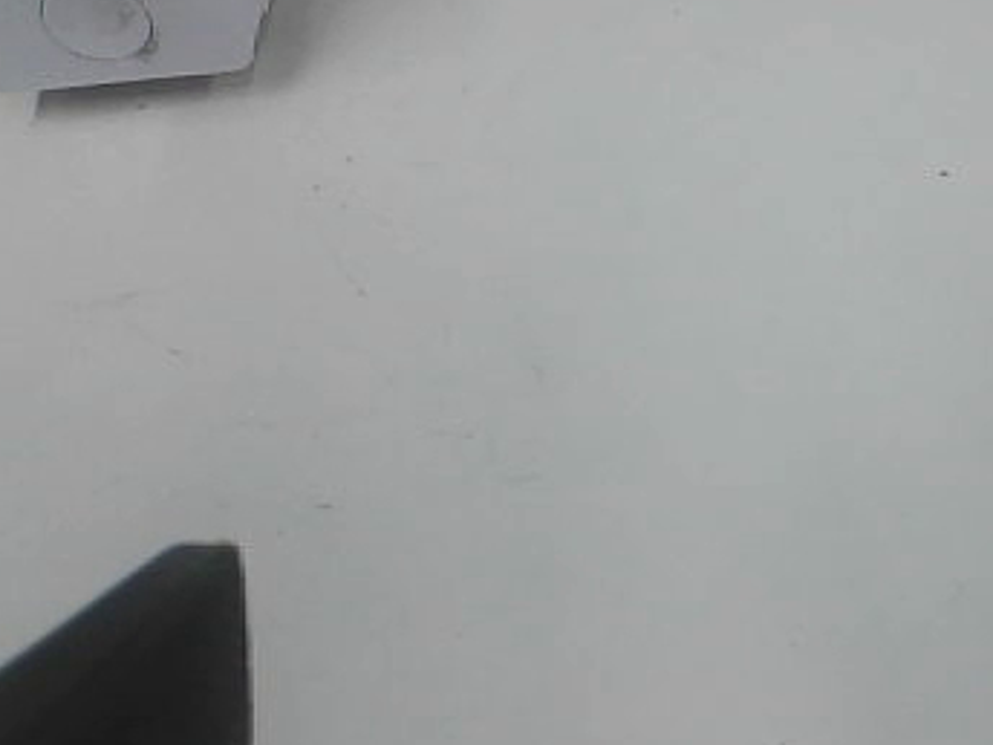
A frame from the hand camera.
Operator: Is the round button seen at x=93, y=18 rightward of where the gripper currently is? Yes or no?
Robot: No.
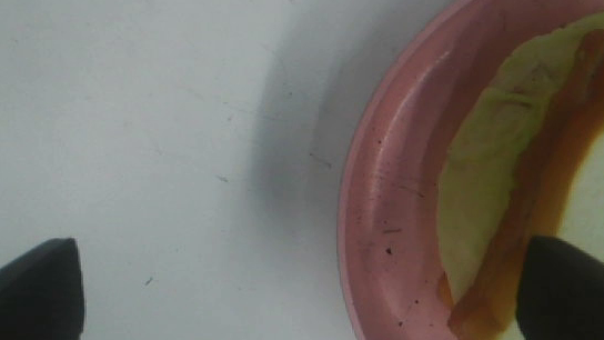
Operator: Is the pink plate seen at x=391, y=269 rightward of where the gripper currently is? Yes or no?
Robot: Yes.
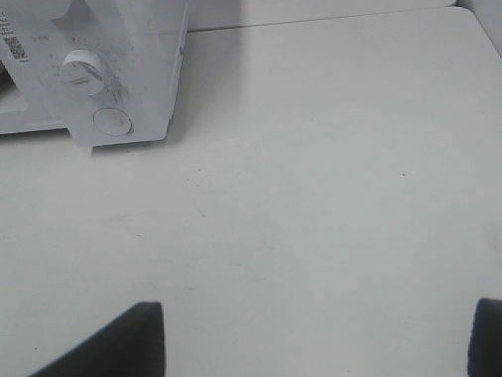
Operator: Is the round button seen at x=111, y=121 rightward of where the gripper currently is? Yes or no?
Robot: No.
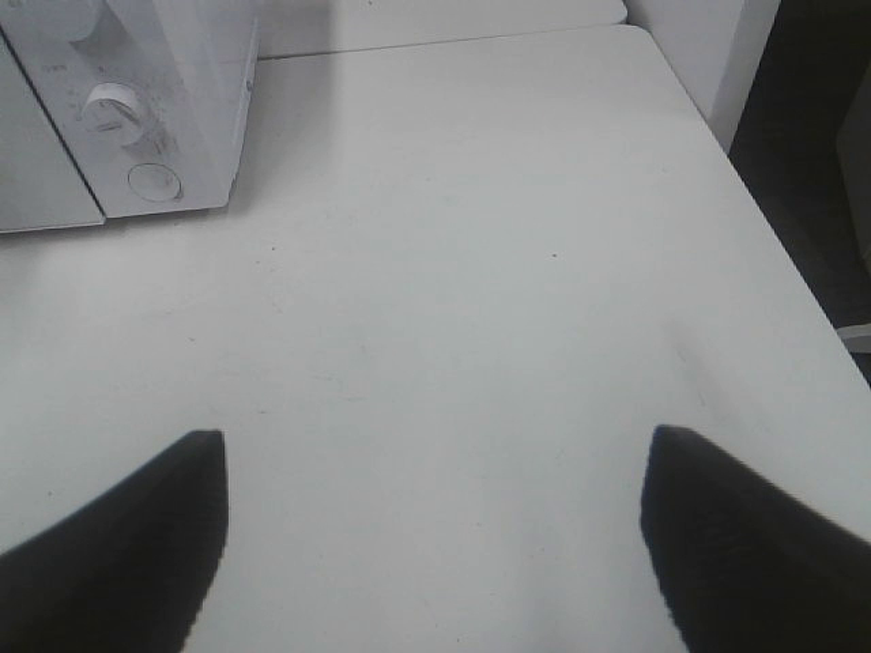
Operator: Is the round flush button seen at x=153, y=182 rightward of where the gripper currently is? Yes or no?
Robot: No.
